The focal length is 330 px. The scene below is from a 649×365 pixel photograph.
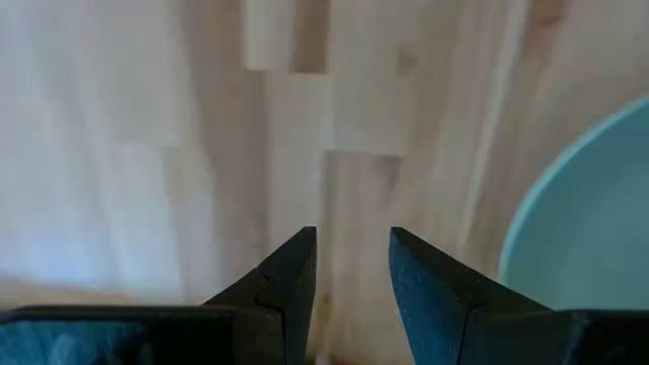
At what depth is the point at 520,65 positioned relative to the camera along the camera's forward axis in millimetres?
156

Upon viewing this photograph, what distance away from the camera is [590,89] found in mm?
156

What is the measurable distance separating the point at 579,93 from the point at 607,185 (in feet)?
0.165

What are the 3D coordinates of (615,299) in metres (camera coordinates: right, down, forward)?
(0.171, 0.068, 0.192)

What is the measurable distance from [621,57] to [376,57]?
111 mm

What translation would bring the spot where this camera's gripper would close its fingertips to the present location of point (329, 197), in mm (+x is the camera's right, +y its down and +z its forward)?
(-9, -12, 90)

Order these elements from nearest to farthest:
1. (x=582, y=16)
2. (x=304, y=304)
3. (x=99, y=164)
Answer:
(x=304, y=304) → (x=582, y=16) → (x=99, y=164)

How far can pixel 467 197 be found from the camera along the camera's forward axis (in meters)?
0.186

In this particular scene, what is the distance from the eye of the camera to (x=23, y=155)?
22.3 cm

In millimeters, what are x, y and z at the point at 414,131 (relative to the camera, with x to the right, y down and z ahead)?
(47, -29, 177)

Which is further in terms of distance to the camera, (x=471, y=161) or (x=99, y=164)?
(x=99, y=164)

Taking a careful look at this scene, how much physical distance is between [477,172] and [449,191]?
18mm

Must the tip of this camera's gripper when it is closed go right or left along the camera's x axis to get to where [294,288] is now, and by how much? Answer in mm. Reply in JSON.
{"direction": "left", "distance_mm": 17}

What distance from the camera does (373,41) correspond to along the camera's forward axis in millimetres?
162

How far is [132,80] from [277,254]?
0.551ft

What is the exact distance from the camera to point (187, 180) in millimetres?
211

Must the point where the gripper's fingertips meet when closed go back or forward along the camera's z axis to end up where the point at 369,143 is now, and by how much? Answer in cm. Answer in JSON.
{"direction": "forward", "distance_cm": 7.3}

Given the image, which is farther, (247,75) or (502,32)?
(247,75)

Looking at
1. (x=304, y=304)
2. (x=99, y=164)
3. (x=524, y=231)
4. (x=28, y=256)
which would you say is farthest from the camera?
(x=28, y=256)

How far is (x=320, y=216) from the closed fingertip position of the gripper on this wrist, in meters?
0.097

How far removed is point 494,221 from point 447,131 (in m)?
0.061

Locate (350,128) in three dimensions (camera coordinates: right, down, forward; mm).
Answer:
(13, -31, 181)

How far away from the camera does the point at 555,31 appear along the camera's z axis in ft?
0.488

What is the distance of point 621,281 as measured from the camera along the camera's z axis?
187 mm

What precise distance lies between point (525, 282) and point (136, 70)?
0.840 ft

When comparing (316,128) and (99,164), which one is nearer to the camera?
(316,128)

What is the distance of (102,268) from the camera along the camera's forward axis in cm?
25.3
